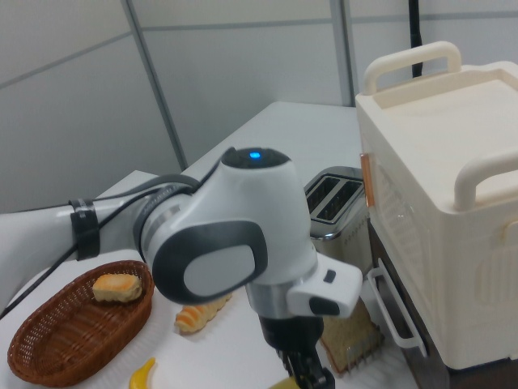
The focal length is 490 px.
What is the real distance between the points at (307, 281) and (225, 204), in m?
0.130
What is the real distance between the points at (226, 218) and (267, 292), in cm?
10.5
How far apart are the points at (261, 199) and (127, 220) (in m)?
0.168
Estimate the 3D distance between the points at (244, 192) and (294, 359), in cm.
23.9
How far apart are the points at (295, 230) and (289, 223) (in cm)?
1.3
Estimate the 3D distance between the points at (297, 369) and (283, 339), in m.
0.058
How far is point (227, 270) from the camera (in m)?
0.463
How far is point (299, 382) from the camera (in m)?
0.588
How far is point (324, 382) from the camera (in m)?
0.549
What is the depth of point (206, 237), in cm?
45.4
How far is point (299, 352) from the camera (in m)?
0.561
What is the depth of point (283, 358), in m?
0.626
